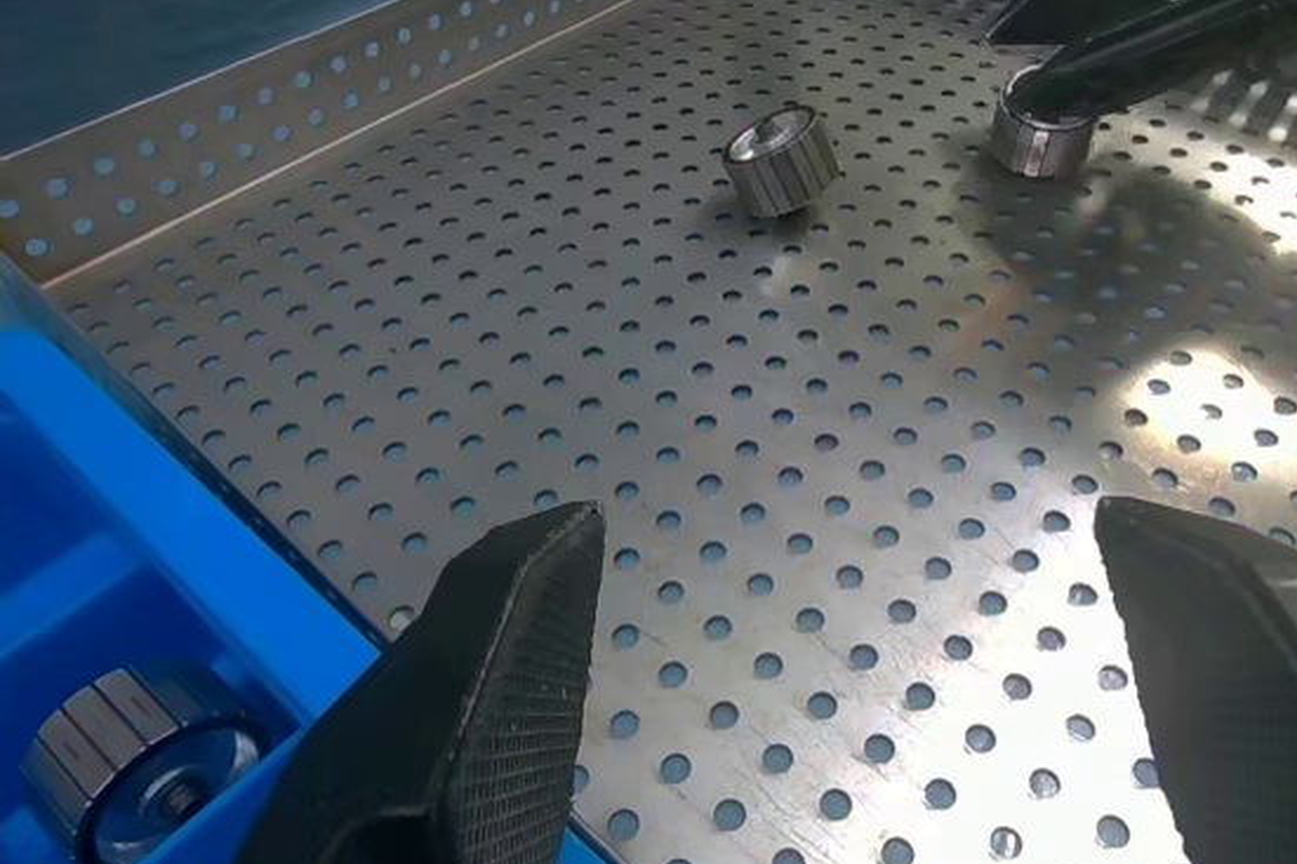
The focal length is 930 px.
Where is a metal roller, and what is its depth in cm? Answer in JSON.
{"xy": [782, 163], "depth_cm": 29.7}
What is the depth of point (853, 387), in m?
0.262
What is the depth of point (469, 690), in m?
0.068
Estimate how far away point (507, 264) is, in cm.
30.8
